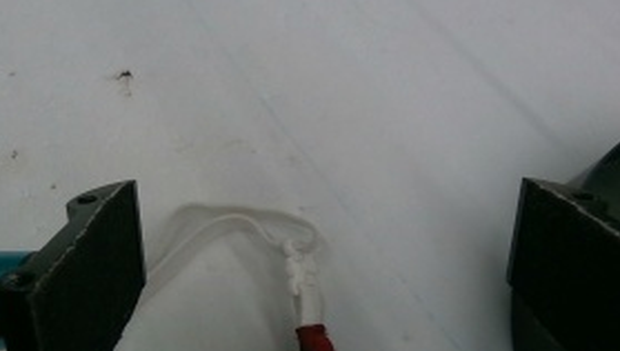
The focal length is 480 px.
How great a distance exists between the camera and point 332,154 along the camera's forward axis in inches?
6.97

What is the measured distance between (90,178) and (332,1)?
0.13 metres

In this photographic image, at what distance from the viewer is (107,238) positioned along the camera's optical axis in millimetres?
81

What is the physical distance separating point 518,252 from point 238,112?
113 millimetres

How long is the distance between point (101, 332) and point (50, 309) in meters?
0.02

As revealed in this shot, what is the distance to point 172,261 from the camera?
15.3 centimetres

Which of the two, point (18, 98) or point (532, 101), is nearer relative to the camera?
point (18, 98)

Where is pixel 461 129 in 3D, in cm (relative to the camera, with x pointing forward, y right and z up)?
(18.7, 5.7, 1.7)

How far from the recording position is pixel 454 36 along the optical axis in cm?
20.9

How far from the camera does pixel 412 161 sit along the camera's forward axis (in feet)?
0.59

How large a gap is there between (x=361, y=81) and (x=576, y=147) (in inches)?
3.32

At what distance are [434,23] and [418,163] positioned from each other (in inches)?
2.78

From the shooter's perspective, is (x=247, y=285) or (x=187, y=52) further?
(x=187, y=52)

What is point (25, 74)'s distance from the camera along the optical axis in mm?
181

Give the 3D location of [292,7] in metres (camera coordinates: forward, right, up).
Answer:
(0.209, -0.008, 0.072)

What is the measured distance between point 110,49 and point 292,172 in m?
0.09

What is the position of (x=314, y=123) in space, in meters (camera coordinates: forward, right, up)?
(0.183, 0.001, 0.019)

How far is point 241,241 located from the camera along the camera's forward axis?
0.519 ft

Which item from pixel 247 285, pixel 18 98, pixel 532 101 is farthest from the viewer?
pixel 532 101

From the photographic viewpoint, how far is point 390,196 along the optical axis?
171 mm

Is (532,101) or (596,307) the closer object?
(596,307)

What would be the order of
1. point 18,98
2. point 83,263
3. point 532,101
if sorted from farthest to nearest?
point 532,101
point 18,98
point 83,263

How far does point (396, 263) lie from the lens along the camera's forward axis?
6.31 inches
